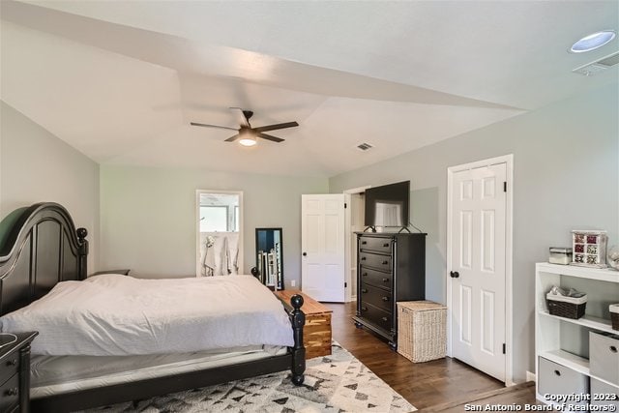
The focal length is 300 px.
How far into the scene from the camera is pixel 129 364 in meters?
2.33

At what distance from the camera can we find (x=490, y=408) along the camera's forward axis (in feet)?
7.34

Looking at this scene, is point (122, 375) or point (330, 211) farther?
point (330, 211)

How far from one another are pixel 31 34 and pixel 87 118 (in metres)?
1.46

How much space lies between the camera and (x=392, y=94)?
2561 mm

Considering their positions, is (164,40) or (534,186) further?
(534,186)

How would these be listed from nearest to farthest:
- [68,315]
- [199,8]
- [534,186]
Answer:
1. [199,8]
2. [68,315]
3. [534,186]

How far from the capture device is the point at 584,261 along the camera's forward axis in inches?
86.2

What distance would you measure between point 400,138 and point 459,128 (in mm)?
778

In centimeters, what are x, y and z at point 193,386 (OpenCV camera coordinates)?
(-93, 145, 244)

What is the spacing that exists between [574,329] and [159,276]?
5.44 meters

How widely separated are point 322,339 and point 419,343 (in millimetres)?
1054

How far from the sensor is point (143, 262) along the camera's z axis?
512 cm

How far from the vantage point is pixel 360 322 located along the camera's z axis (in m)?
4.35

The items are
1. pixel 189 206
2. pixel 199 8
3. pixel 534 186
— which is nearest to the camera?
pixel 199 8

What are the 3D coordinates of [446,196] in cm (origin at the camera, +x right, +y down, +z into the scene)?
(160, -11, 355)

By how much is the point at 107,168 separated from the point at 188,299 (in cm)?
340

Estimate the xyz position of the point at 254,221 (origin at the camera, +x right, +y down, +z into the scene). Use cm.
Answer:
(-106, 28, 588)

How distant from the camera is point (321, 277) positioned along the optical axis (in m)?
5.82

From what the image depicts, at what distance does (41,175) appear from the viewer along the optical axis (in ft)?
9.65

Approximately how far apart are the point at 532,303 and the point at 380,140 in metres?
2.51

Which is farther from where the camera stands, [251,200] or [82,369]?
[251,200]

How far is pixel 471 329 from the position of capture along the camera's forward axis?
127 inches
